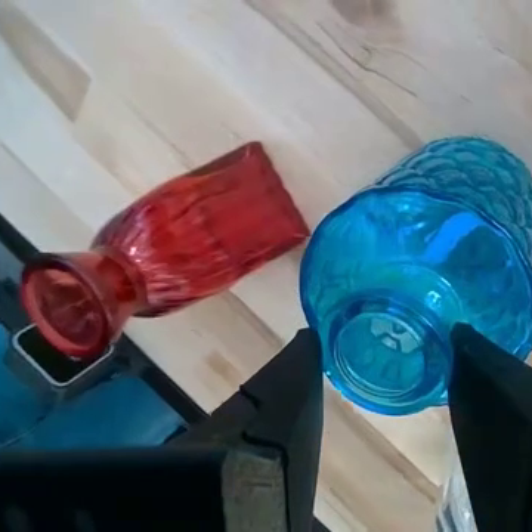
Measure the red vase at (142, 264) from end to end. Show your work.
True size: about 11.3 cm
Endpoints: (37, 323), (282, 186)
Apparent size = sqrt((282 - 37)^2 + (323 - 186)^2) = 281 px
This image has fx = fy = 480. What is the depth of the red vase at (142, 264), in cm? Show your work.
Distance from the camera = focal length * true size / apparent size = 480 * 11.3 / 281 = 19.3 cm
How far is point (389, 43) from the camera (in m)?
0.186
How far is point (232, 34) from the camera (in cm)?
20.8
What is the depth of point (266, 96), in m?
0.214
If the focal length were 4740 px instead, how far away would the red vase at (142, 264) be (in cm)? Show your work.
Distance from the camera = focal length * true size / apparent size = 4740 * 11.3 / 281 = 190.6 cm
